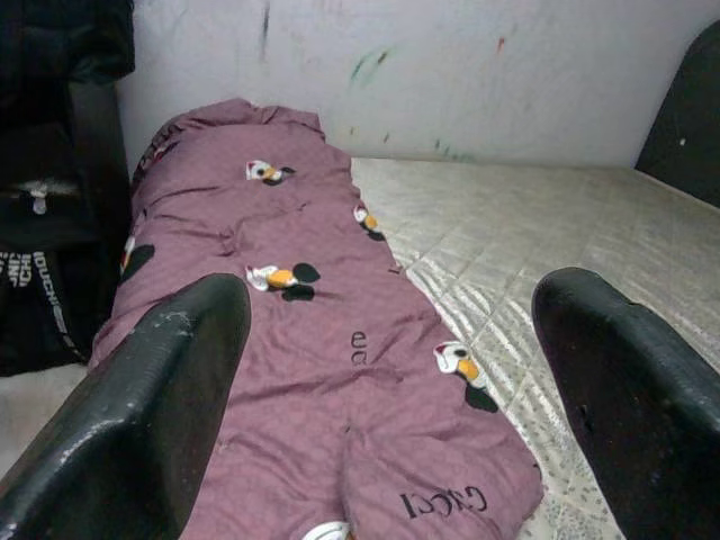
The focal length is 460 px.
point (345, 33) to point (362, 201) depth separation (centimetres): 19.5
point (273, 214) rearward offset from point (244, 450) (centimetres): 48.8
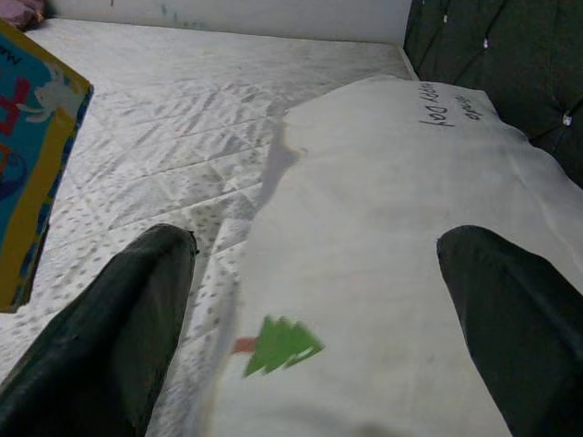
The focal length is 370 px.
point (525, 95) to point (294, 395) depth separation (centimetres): 26.4
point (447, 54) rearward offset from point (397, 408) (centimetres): 59.3
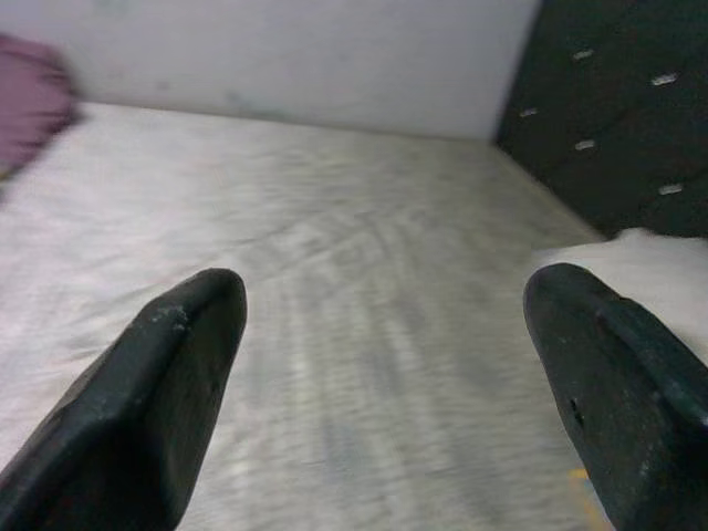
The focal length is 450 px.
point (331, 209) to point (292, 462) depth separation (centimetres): 46.9
